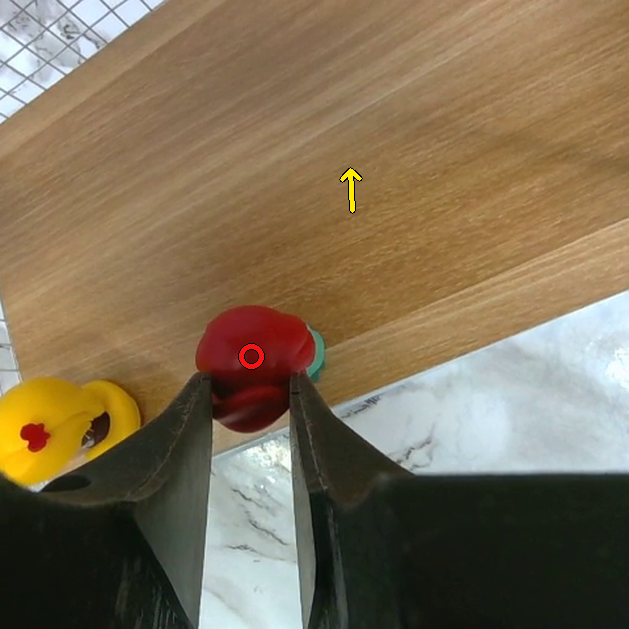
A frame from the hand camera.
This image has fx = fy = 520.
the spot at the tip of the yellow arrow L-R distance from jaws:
3 cm right
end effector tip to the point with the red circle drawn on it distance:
1 cm
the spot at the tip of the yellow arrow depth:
19 cm
